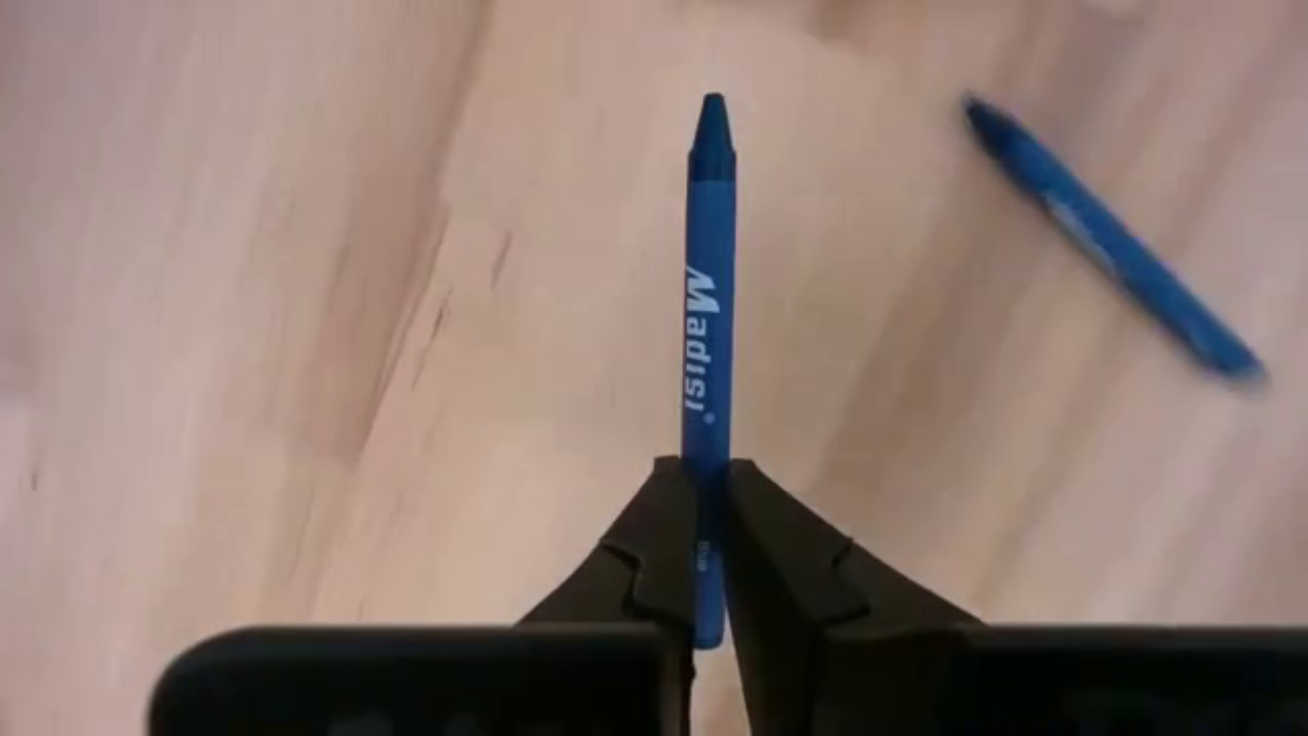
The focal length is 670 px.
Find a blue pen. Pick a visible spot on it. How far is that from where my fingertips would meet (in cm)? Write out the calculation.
Where the fingertips would meet: at (712, 484), depth ≈ 10.9 cm
Blue pen: at (1024, 156), depth ≈ 14.6 cm
Ahead = object depth - fingertip depth = 14.6 - 10.9 = 3.7 cm
Right of the fingertips ≈ 7.3 cm
Down from the fingertips ≈ -6.6 cm
Distance = √(ahead² + right² + down²) = √(3.7² + 7.3² + (-6.6)²) = 10.5 cm
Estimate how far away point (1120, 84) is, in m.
0.14
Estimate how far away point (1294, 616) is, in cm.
15.6
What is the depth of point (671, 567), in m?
0.07
